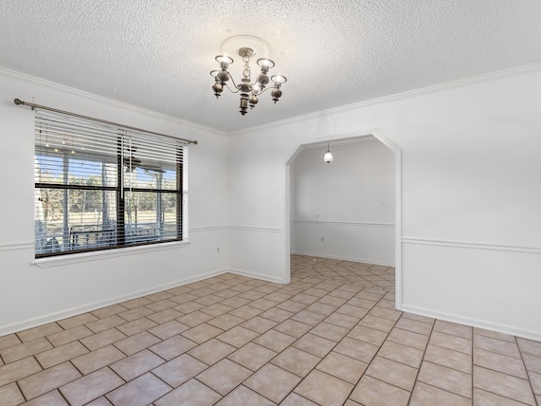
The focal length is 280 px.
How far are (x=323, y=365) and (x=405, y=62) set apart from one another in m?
2.80

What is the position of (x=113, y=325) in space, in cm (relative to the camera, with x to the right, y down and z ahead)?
(-169, 131, 299)

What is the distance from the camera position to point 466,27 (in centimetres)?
219

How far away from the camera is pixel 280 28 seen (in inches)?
85.2

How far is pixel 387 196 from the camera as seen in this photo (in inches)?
235

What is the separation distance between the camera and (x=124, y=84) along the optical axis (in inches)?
124

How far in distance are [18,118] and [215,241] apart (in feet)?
10.4

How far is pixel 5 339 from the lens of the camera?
2664 mm

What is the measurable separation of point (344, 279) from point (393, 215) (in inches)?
75.6

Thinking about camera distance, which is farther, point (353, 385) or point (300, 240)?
point (300, 240)

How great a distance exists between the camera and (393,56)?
2598 mm

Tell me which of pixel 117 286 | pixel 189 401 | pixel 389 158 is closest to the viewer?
pixel 189 401

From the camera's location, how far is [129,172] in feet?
12.7

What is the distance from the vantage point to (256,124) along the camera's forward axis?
4.82 m

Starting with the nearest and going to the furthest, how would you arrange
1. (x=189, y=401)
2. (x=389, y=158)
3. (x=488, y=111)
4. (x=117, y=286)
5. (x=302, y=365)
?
(x=189, y=401)
(x=302, y=365)
(x=488, y=111)
(x=117, y=286)
(x=389, y=158)

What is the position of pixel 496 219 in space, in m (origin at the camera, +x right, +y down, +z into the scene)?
(2.32, 0.17, 2.98)

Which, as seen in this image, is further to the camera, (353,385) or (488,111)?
(488,111)

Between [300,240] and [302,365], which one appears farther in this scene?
[300,240]

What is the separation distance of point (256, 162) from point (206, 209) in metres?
1.19

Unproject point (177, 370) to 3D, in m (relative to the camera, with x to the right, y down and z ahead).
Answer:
(-0.74, 1.32, 2.23)

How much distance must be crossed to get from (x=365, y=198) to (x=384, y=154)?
39.5 inches

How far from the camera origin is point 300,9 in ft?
6.40

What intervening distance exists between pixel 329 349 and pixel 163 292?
8.52 ft
